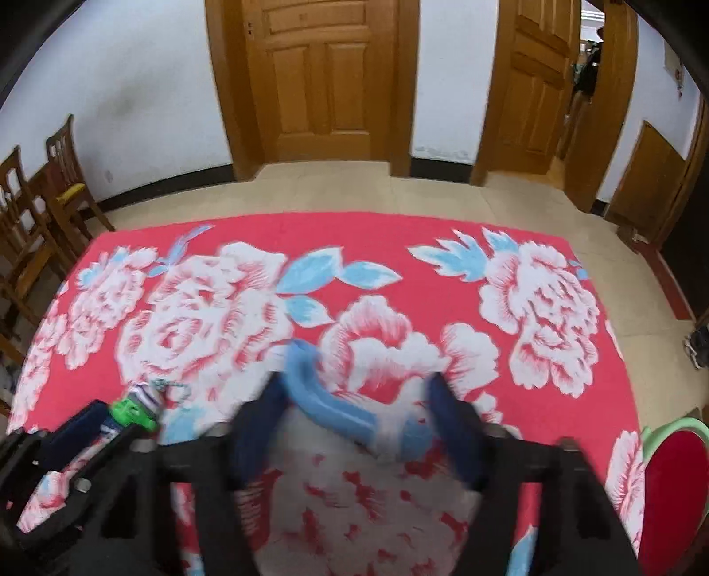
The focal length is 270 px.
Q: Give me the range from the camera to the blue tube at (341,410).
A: roughly 0.106 metres
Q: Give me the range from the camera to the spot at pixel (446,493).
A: roughly 0.092 metres
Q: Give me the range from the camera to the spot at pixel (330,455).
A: roughly 0.104 metres
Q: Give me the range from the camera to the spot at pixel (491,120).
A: roughly 0.985 metres
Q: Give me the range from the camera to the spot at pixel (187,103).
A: roughly 0.919 metres
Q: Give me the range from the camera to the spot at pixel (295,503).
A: roughly 0.090 metres
